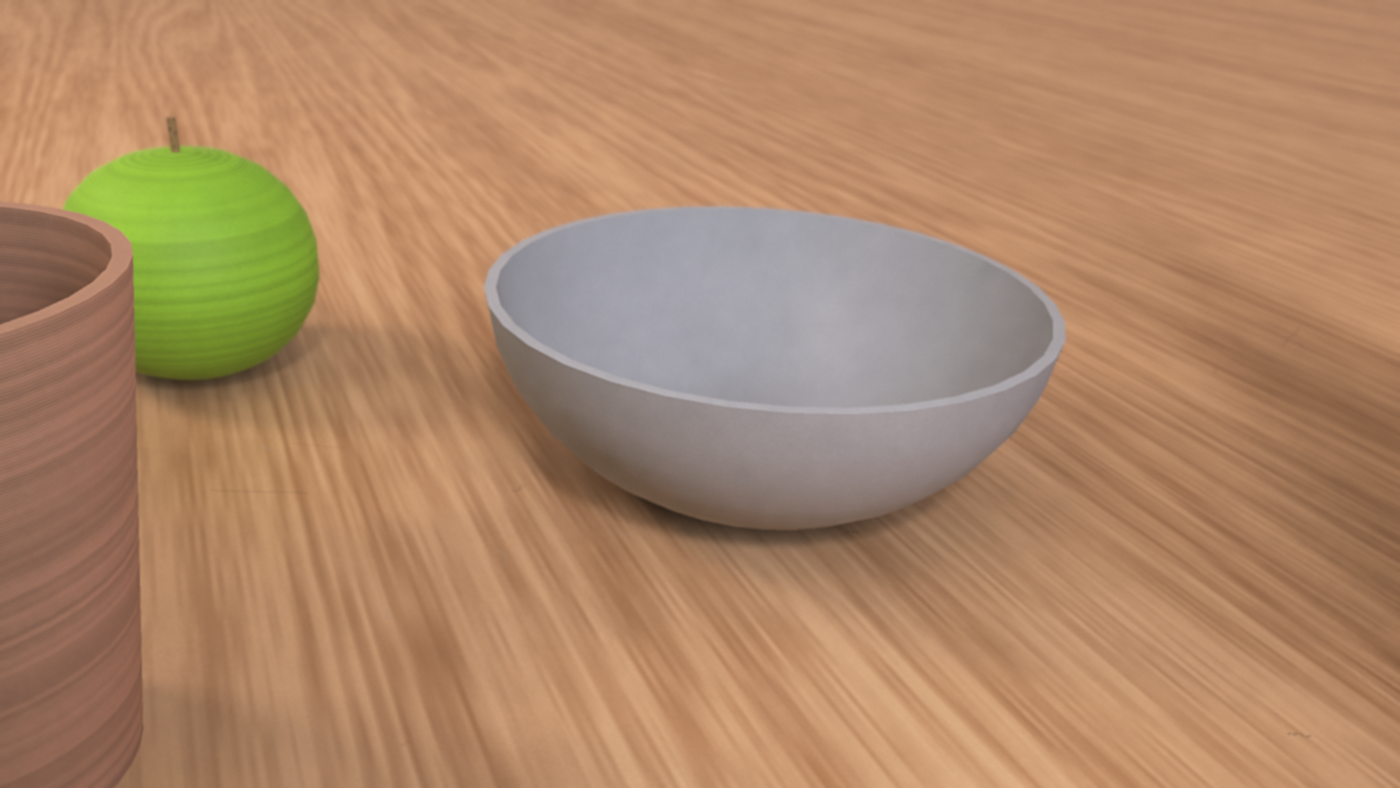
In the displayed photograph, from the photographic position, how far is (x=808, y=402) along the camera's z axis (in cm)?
35.8

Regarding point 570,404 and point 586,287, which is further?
point 586,287

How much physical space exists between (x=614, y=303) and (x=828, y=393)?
0.242ft

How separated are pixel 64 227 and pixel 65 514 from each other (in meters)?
0.06

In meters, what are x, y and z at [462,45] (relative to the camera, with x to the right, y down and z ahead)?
(-0.204, -0.299, 0.972)

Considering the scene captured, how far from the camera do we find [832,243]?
37.3 centimetres

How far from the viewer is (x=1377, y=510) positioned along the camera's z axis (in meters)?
0.33

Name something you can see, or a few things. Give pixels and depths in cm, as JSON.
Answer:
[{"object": "bowl", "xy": [770, 345], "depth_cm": 37.2}]

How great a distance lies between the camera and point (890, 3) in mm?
1476

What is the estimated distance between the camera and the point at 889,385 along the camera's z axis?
0.35m

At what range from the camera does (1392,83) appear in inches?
43.10

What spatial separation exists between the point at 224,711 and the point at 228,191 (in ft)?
0.54

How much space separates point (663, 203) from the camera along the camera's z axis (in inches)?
22.44

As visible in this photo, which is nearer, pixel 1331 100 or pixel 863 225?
pixel 863 225

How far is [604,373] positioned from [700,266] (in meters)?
0.13

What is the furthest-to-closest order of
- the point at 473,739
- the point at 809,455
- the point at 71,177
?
the point at 71,177
the point at 809,455
the point at 473,739

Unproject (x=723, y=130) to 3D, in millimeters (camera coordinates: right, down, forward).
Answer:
(15, -170, 731)

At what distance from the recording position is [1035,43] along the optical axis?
3.951 ft
